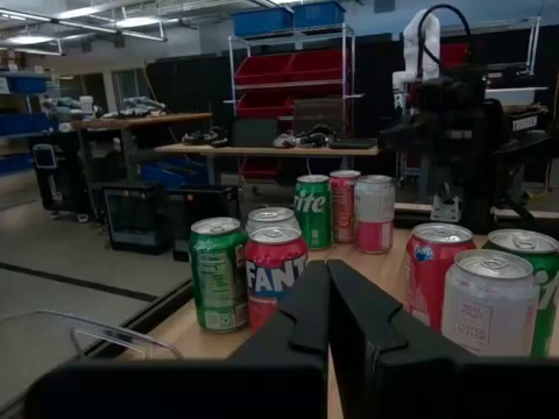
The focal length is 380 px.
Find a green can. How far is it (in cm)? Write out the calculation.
Pixel: (218, 240)
Edges: (217, 218), (219, 332)
Apparent size = sqrt((219 - 217)**2 + (332 - 218)**2) = 114 px
Physical size ~ 12.5 cm
Distance = focal length * physical size / apparent size = 380 * 12.5 / 114 = 41.7 cm
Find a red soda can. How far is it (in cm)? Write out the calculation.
Pixel: (342, 176)
Edges: (345, 170), (345, 242)
Apparent size = 242 - 170 = 72 px
Physical size ~ 12.8 cm
Distance = focal length * physical size / apparent size = 380 * 12.8 / 72 = 67.6 cm
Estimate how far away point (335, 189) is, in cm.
65.1
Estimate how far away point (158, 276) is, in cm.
266.3
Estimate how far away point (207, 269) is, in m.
0.393
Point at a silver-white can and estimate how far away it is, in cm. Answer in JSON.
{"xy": [489, 306], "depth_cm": 26.6}
